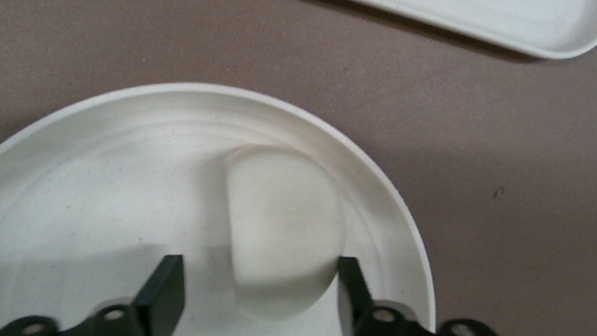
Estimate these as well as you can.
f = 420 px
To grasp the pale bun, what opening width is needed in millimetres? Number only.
40
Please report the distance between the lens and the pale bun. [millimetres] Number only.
142
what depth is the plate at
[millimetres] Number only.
161
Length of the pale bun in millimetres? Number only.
58
